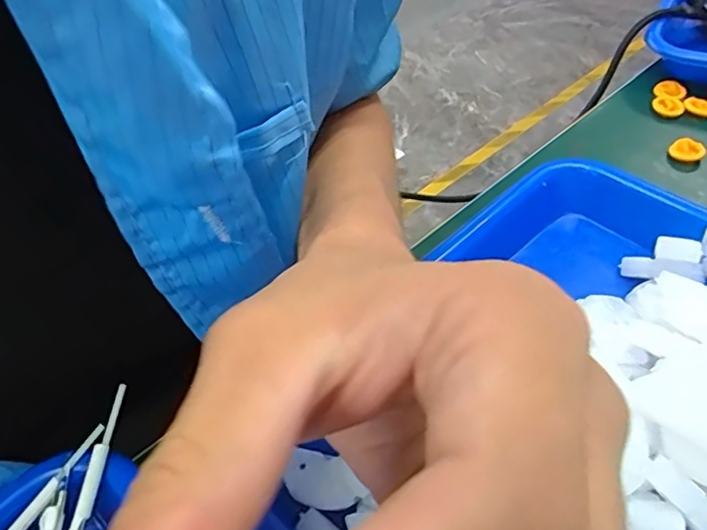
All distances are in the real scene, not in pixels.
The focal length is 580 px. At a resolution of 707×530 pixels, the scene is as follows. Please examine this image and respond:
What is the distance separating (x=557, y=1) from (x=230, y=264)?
2.041 meters

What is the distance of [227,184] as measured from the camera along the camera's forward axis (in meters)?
0.159

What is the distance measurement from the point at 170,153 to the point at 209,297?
0.089 metres

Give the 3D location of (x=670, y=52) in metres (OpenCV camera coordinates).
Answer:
(0.213, -0.143, 0.380)

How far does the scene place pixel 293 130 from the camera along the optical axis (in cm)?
21.3

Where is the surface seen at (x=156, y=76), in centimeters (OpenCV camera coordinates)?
(-4.5, -4.3, 13.2)

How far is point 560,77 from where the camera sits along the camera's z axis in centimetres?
156.1

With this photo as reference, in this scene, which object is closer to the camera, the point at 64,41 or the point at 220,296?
the point at 64,41

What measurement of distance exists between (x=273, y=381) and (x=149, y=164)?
0.079m

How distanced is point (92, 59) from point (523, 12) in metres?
2.024

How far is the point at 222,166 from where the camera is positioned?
0.152m

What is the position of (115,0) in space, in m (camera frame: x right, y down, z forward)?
(-0.050, -0.055, 0.121)

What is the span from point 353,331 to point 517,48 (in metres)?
1.793

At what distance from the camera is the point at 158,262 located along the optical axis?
0.653 feet

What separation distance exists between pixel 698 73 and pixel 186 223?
36.7cm

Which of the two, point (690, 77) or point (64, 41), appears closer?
point (64, 41)

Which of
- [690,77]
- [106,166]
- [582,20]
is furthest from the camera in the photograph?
[582,20]

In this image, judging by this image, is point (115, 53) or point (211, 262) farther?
point (211, 262)

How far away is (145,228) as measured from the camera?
182mm

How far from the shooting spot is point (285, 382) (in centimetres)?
10.0

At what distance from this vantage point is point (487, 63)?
1725 millimetres

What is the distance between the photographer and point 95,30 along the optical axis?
12.6cm

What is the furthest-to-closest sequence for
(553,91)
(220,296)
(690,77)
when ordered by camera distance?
(553,91) → (690,77) → (220,296)
